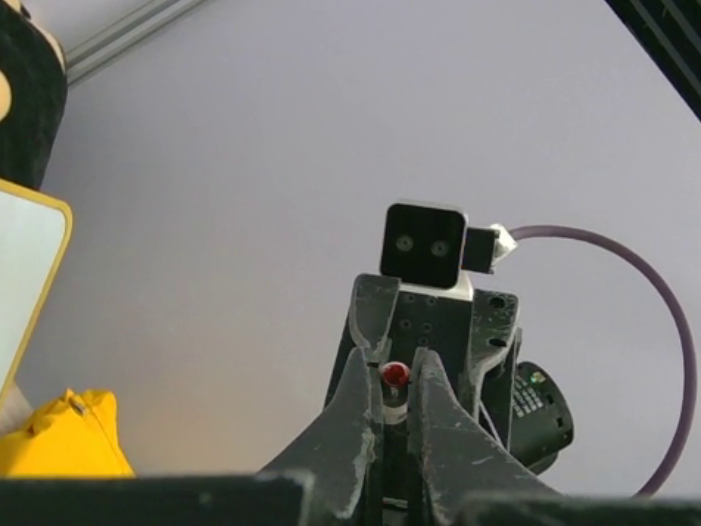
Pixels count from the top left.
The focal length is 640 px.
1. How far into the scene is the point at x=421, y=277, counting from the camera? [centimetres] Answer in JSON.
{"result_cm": 33.0}
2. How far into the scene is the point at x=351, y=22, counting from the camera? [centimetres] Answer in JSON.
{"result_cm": 89.9}
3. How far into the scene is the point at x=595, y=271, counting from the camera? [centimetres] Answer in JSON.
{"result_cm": 84.4}
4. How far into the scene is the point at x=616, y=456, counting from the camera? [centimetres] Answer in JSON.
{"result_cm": 81.0}
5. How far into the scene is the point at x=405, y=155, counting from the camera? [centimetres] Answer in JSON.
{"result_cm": 87.1}
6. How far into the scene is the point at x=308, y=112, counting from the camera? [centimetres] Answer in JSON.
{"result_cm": 88.3}
